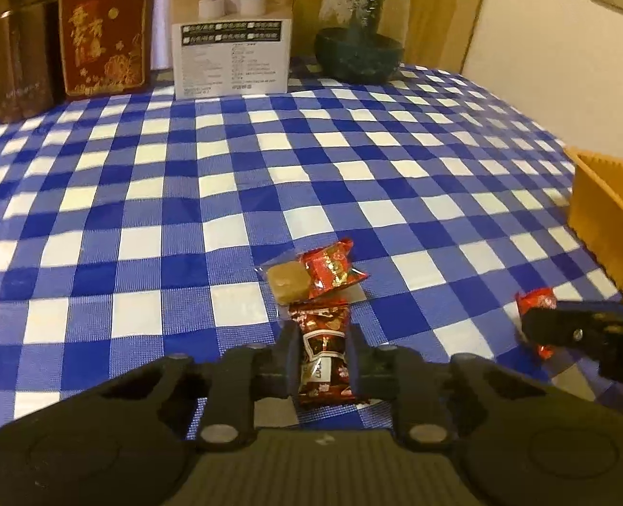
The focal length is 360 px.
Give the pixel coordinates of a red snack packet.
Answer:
[323,358]

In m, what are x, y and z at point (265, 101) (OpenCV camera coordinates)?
(-0.051, -0.164, 0.361)

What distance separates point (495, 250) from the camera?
0.231 meters

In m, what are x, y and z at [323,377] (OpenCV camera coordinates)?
(0.004, 0.050, 0.137)

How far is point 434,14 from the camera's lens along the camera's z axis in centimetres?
49.8

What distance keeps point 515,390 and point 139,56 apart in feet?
1.448

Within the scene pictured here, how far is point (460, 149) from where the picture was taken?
33.9 centimetres

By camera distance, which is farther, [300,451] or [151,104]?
[151,104]

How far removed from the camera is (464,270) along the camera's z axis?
212mm

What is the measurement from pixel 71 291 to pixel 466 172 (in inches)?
12.92

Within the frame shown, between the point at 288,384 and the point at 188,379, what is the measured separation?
1.09 inches

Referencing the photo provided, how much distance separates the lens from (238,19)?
12.21 inches

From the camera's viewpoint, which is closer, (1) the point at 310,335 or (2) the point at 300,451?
(2) the point at 300,451

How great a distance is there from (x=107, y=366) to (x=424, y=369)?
137 millimetres

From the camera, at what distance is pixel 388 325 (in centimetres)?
17.9

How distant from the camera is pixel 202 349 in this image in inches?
6.18

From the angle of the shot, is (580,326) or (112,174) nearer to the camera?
(580,326)

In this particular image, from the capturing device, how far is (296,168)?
0.273 metres
